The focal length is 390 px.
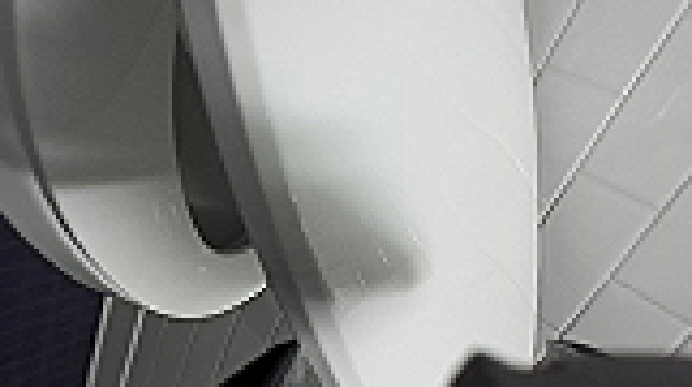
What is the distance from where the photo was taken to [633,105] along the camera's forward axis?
1.267 feet

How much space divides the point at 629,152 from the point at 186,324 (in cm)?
75.5

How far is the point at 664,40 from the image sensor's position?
371 millimetres

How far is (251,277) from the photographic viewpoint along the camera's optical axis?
1.178ft

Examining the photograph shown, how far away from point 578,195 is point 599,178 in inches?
1.04

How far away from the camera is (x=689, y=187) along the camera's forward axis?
0.37 meters

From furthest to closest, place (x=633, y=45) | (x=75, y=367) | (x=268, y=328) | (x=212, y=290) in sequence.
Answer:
(x=75, y=367)
(x=268, y=328)
(x=633, y=45)
(x=212, y=290)

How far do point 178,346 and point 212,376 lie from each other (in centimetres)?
10.6

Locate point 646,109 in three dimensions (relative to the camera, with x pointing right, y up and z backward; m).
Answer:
(0.298, 0.083, -0.381)

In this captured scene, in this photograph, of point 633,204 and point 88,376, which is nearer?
point 633,204

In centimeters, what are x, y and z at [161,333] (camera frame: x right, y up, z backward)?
(-38.5, -29.1, -79.5)

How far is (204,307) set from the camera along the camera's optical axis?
333mm

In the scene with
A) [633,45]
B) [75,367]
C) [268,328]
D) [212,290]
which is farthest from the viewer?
[75,367]

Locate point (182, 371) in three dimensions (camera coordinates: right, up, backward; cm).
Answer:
(-33.1, -36.1, -76.9)

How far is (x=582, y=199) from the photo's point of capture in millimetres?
411

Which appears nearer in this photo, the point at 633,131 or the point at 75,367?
the point at 633,131

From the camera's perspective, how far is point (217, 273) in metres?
0.32

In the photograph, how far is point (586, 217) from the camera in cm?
41.0

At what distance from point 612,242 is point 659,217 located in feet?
0.16

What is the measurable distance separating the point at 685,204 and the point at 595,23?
0.20 metres

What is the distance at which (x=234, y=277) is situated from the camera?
340mm

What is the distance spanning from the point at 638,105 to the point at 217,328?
70.2cm

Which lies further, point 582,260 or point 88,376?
point 88,376
